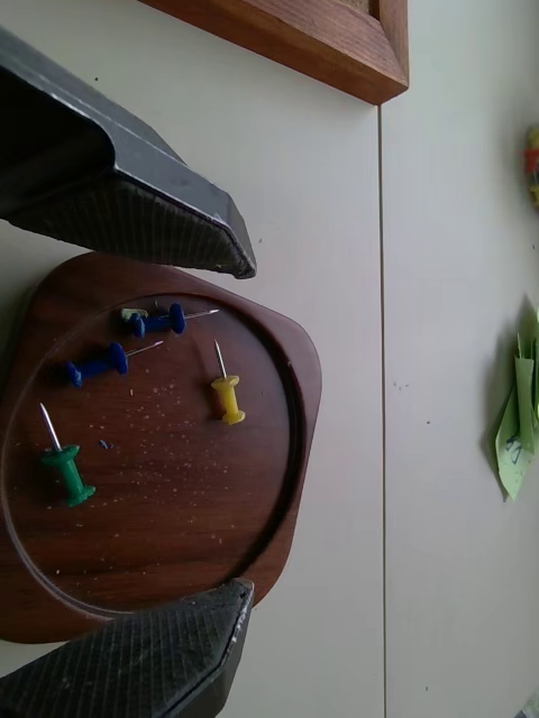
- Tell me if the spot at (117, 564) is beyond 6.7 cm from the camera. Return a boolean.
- True
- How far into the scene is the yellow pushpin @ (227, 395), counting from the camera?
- 14 cm
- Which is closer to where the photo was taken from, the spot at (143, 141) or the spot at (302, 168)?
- The spot at (143, 141)
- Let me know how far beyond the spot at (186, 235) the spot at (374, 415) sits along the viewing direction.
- 12 cm
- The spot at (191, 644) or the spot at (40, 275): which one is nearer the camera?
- The spot at (191, 644)
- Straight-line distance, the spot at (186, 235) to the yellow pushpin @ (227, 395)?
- 7 cm
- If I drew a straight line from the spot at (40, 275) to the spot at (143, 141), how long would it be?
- 6 cm
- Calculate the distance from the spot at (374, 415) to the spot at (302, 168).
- 11 cm
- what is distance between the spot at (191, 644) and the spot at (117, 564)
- 5 cm
